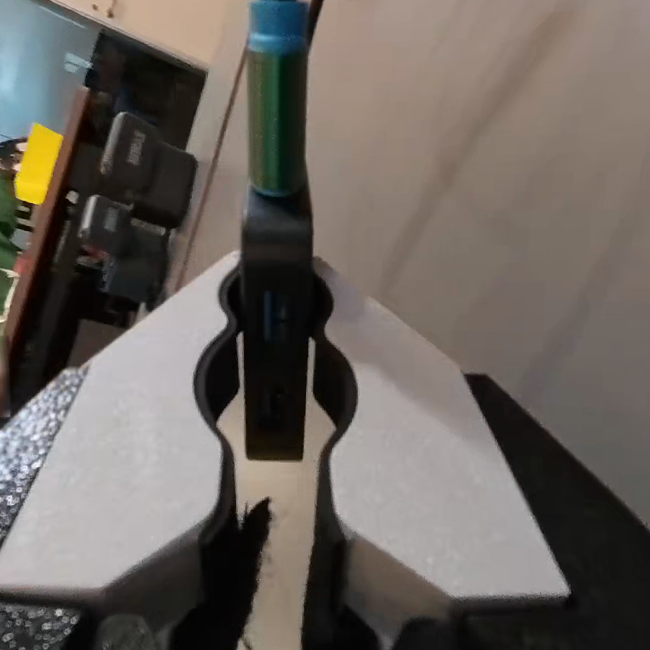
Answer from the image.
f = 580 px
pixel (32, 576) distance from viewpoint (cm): 6
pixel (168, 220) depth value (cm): 57
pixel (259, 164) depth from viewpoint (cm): 11
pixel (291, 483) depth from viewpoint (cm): 23
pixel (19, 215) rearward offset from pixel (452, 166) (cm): 196
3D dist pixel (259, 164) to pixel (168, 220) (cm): 49
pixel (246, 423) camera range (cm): 12
